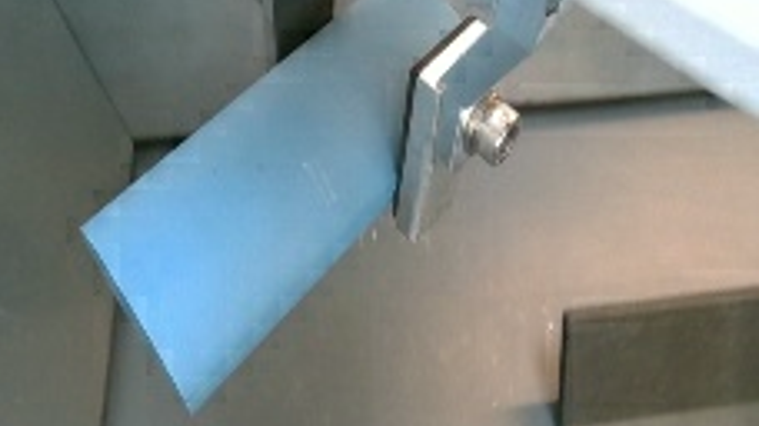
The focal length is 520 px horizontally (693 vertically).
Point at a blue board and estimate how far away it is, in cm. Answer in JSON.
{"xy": [214, 247], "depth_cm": 11.9}
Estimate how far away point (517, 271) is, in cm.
27.3
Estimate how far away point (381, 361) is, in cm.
25.0
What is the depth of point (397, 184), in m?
0.14
